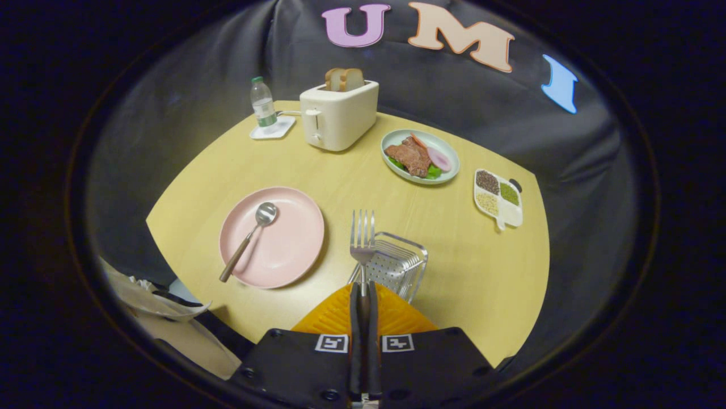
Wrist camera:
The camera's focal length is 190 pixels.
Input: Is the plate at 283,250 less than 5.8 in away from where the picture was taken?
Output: no
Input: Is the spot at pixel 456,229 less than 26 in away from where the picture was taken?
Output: yes
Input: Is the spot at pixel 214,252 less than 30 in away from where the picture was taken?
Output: yes
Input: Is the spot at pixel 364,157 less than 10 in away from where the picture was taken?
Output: no
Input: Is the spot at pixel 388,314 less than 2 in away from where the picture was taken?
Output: no
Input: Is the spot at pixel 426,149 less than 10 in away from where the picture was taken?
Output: no
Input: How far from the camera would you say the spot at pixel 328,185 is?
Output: 15 in
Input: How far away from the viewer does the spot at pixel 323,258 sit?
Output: 12 in
